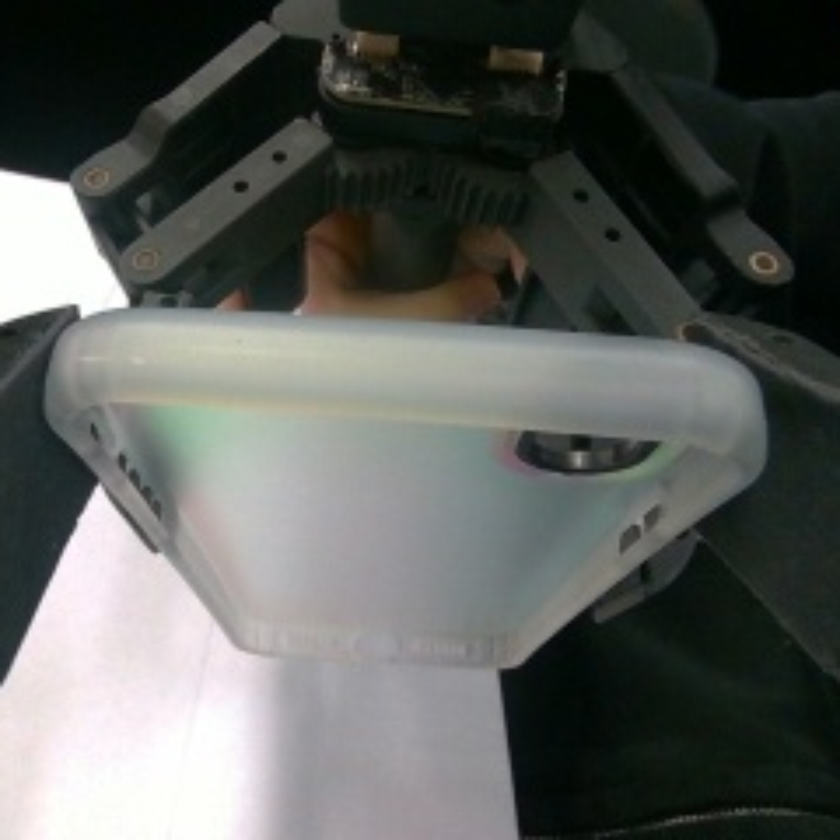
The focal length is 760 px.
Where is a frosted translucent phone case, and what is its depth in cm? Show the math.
Position in the image: (299, 442)
Opposite edges: (98, 475), (710, 509)
Size in pixels = √((710 − 98)² + (509 − 475)²) = 613 px
True size ≈ 7.5 cm
Distance from the camera = focal length × true size ÷ size in pixels = 760 × 7.5 ÷ 613 = 9.3 cm
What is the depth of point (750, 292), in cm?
14.0
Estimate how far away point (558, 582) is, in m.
0.121
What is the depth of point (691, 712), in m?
0.289
